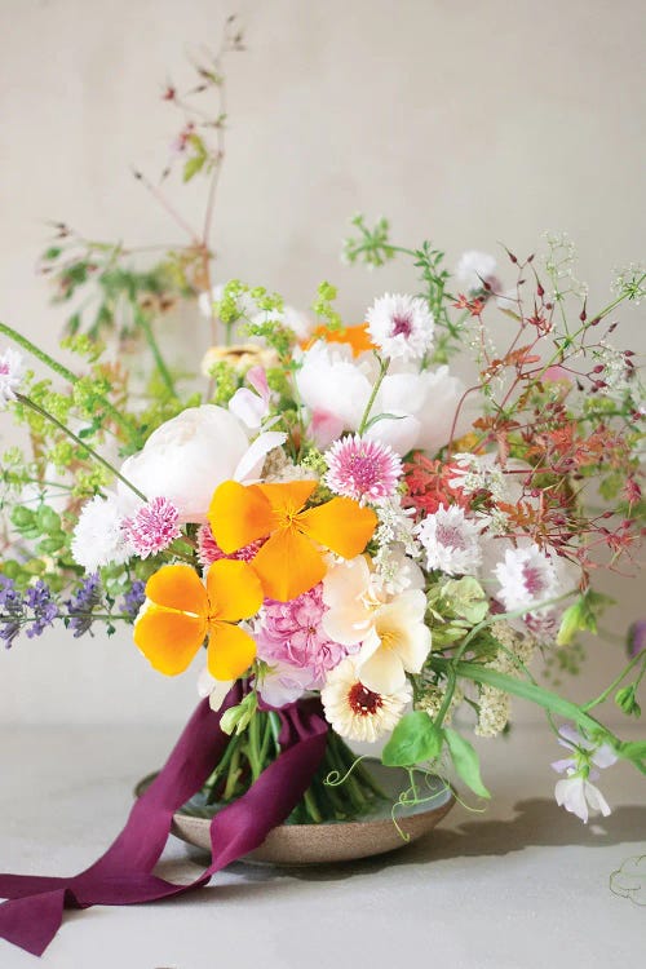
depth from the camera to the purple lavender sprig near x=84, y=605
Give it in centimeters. 75.4 centimeters
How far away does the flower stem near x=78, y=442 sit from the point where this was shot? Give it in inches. 27.5 inches
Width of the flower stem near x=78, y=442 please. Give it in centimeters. 0.2 centimeters
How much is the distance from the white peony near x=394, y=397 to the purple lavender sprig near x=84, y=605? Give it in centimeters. 17.0 centimeters
